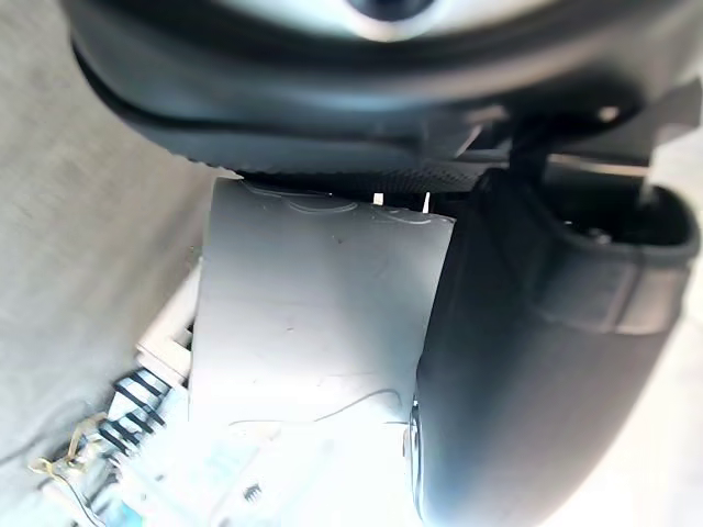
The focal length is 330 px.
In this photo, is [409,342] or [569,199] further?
[409,342]

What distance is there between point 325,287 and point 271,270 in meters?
0.014

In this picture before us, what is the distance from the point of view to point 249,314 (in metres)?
0.078

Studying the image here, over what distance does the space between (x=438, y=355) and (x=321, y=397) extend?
0.032 meters

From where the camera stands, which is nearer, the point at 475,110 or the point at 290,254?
the point at 475,110

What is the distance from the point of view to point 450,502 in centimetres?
6.6

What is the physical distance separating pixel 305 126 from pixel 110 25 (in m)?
0.027

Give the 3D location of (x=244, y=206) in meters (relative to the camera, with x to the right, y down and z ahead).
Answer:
(-0.030, -0.018, 0.081)

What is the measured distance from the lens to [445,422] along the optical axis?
6.4 centimetres

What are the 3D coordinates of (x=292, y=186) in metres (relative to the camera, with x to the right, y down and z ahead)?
(-0.020, -0.025, 0.087)

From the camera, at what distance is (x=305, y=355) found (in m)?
0.079

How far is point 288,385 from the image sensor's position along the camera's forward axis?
0.078 m

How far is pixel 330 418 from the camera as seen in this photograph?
7.9cm

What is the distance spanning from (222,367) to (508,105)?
7.7 cm

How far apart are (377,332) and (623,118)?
60 mm

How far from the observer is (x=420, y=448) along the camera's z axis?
72mm

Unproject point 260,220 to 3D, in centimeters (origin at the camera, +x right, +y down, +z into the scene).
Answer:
(-2.6, -1.5, 8.1)

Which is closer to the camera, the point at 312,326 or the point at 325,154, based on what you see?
the point at 325,154

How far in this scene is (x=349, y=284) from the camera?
82 mm

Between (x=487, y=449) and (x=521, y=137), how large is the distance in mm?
52

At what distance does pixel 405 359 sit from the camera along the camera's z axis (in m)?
0.081
